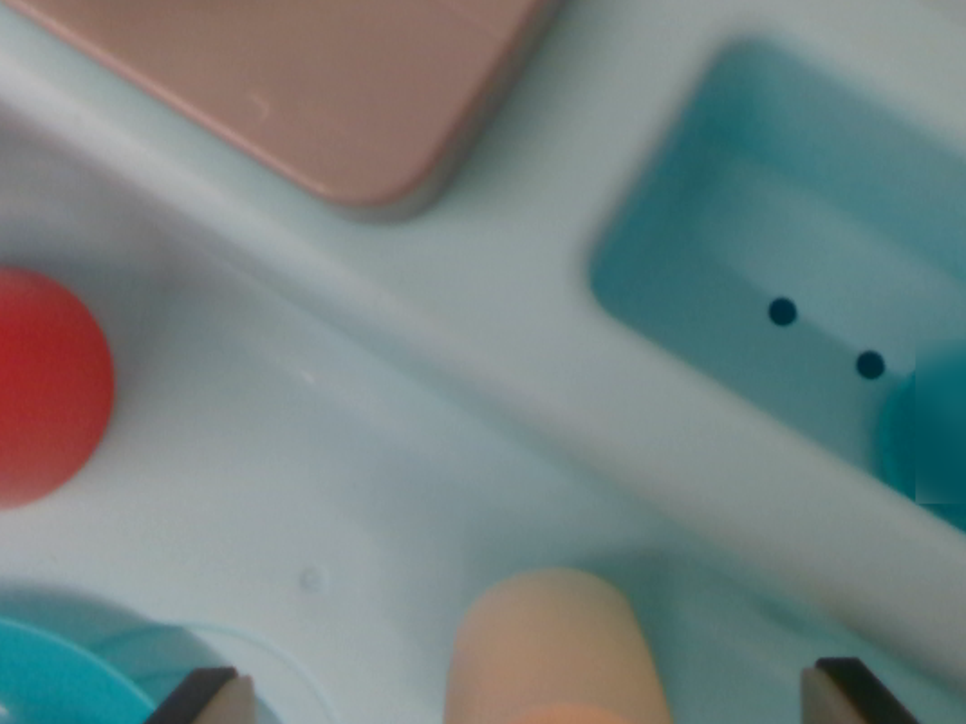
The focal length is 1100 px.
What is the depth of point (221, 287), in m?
0.189
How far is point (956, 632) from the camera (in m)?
0.129
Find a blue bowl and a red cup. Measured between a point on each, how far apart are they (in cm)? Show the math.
Blue bowl: at (17, 679), depth ≈ 17.8 cm
Red cup: at (29, 363), depth ≈ 16.4 cm
Gap in the image plane ≈ 5.2 cm
Depth gap = 17.8 - 16.4 = 1.4 cm
Distance = √(gap in the image plane² + depth gap²) = √(5.2² + 1.4²) = 5.4 cm
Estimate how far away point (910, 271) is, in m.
0.173
